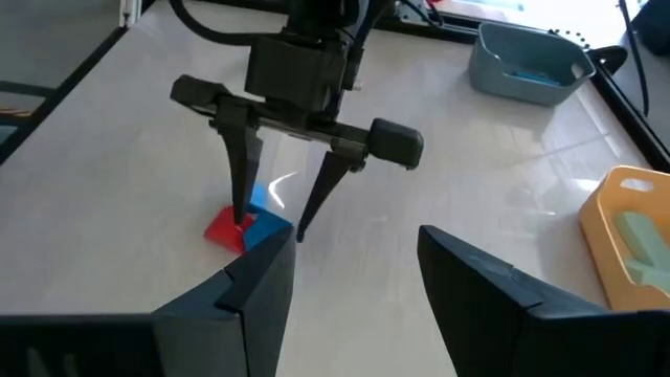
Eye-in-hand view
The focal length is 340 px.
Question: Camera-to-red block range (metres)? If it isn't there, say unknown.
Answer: 0.282 metres

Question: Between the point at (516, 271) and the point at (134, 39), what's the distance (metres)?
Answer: 0.549 metres

